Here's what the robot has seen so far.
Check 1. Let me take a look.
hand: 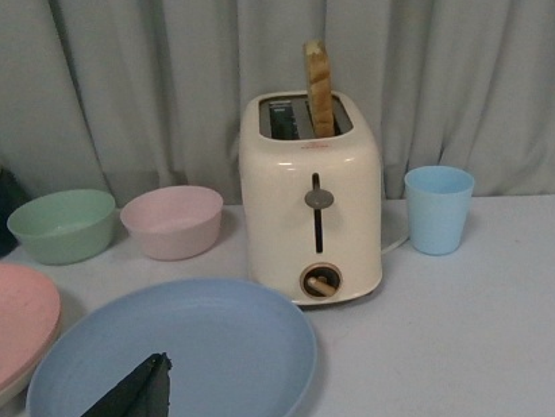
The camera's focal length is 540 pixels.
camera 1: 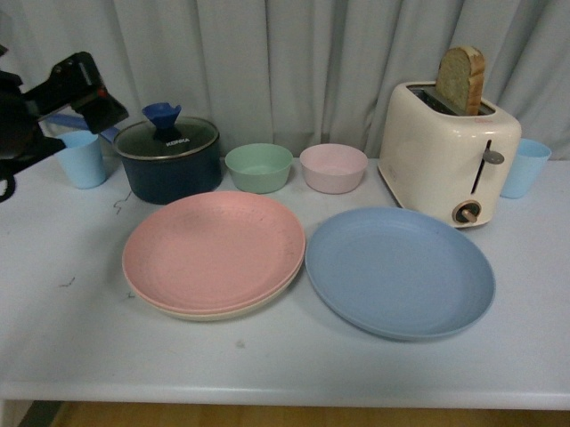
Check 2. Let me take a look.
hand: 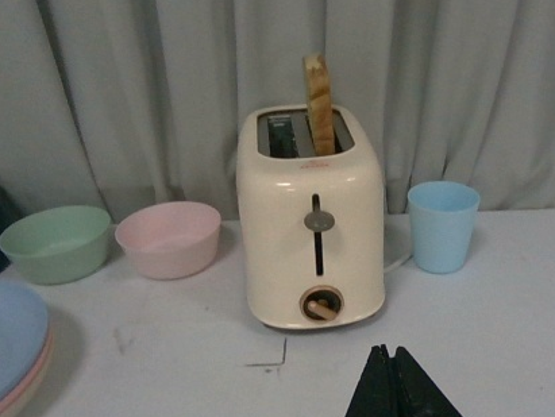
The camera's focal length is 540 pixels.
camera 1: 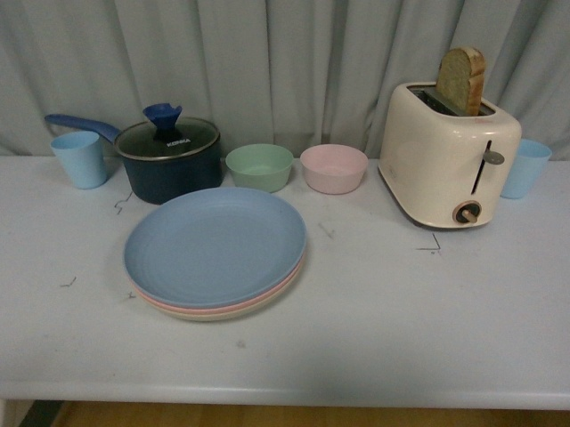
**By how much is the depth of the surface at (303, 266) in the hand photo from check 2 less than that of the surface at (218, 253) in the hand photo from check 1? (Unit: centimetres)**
17.5cm.

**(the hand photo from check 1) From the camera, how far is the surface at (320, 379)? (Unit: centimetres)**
44.6cm.

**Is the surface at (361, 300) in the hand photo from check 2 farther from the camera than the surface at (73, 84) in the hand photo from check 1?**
No.

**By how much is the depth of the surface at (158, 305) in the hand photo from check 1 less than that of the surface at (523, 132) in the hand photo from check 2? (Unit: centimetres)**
9.4cm.

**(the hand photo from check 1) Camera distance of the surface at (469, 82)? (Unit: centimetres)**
62.0cm.

